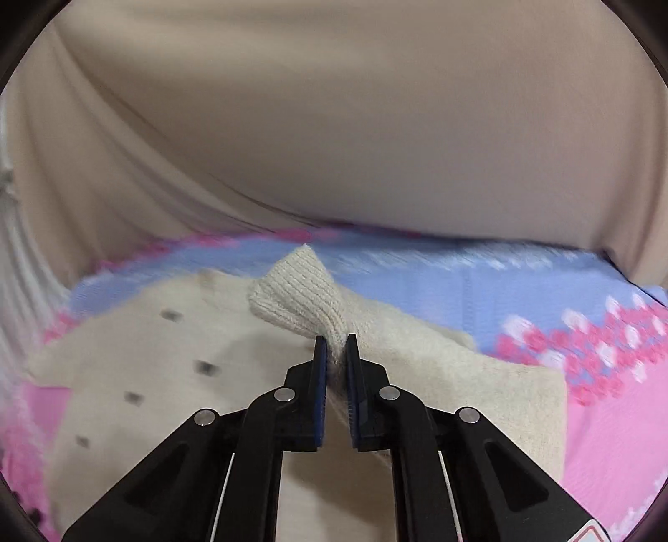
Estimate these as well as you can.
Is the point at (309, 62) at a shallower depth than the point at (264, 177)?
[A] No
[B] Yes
B
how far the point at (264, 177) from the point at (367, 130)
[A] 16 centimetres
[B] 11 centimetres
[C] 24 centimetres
A
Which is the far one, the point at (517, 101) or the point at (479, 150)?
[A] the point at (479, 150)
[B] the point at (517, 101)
A
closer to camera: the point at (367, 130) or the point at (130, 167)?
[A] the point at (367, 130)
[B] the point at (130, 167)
A
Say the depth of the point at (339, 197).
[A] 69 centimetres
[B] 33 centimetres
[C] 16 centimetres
B
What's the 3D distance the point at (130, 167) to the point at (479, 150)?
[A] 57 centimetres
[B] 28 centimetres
A
